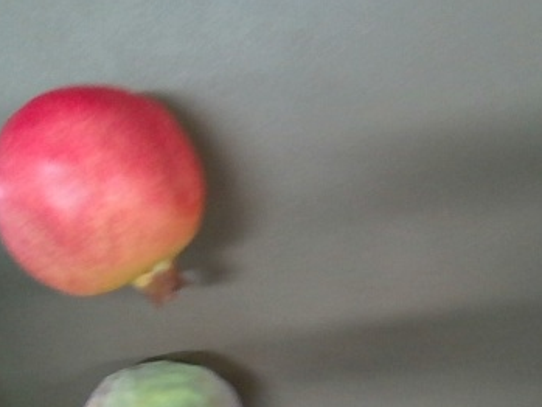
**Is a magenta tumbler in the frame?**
No.

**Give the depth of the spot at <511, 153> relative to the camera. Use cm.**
From the viewpoint of this photo, the spot at <511, 153> is 23.7 cm away.

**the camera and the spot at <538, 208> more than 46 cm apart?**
No.

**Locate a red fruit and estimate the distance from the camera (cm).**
<95, 190>, 20.5 cm

